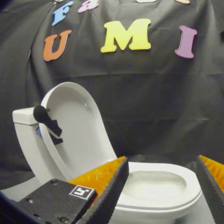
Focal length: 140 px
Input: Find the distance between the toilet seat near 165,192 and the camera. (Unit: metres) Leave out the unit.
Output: 0.453
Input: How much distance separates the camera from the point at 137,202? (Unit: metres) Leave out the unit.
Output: 0.336
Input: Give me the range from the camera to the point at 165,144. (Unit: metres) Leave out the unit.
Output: 1.056
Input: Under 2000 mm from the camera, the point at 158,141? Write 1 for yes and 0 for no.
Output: 1
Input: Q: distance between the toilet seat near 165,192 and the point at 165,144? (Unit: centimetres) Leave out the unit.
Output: 65.8
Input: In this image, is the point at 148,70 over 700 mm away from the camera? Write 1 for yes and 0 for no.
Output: 1
